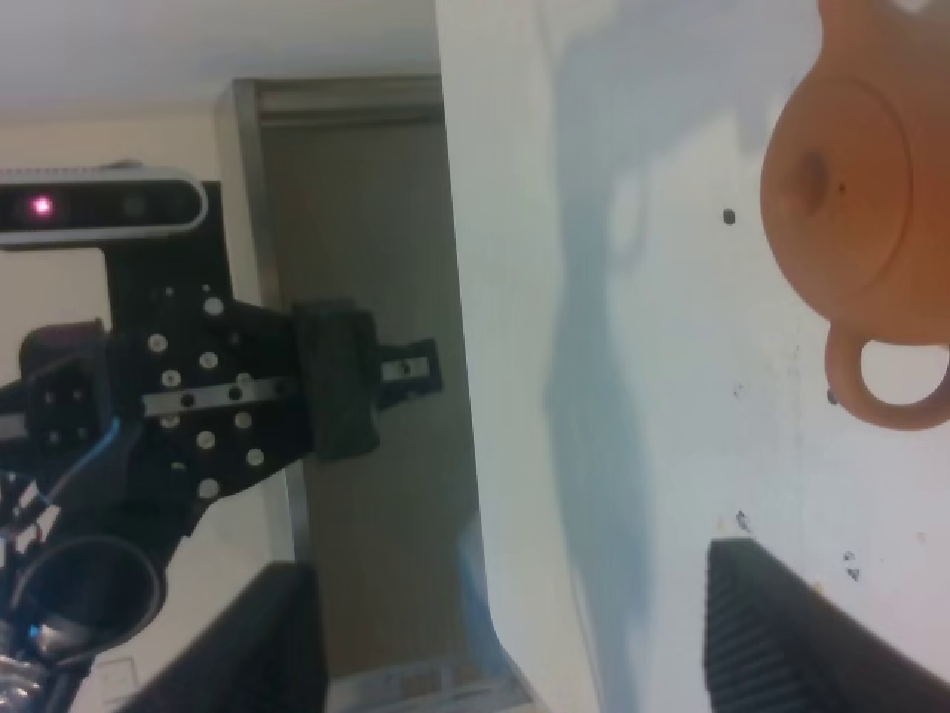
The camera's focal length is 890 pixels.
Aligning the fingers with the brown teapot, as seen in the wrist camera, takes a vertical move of 0.027 m up.
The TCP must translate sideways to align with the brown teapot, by 0.099 m to the right.
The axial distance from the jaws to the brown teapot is 0.145 m.
